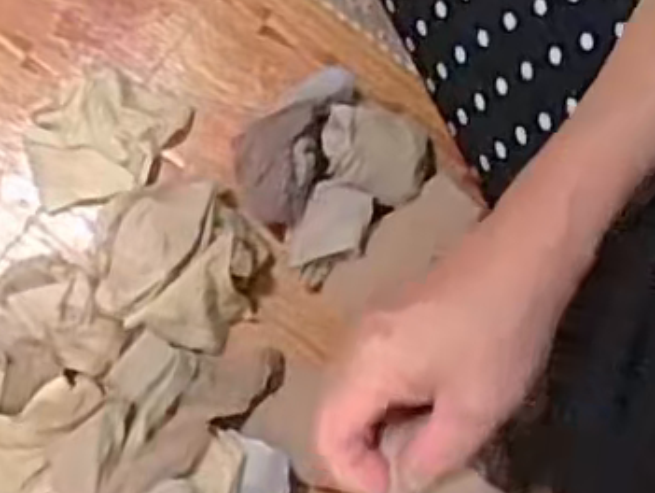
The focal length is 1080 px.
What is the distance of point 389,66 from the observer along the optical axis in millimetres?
639

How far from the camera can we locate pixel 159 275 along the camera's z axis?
0.572m

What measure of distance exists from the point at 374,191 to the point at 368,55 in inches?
3.63

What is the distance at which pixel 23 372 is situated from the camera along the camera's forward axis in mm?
591

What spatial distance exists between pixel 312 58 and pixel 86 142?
14.0 cm

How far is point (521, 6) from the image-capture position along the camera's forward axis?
1.829ft

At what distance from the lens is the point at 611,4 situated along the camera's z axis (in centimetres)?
54.6

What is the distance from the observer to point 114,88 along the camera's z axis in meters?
0.606

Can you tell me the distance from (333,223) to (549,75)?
0.450ft

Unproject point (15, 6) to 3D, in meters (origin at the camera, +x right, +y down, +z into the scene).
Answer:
(-0.185, -0.142, 0.637)

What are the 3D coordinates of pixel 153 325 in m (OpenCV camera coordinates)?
(-0.092, 0.042, 0.576)

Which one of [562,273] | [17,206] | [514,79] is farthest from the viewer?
[17,206]

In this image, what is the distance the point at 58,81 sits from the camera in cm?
62.8

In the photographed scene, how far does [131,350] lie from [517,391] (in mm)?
238

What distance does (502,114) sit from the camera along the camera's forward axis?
56.9 centimetres

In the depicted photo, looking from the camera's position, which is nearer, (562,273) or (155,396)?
(562,273)

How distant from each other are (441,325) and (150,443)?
20.8cm

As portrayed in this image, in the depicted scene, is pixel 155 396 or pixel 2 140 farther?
pixel 2 140

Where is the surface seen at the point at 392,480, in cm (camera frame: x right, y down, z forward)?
(2.6, 9.4, 43.9)

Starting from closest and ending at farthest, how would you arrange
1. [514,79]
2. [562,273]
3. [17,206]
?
1. [562,273]
2. [514,79]
3. [17,206]

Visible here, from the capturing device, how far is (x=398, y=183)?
1.977ft

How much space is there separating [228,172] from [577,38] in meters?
0.209
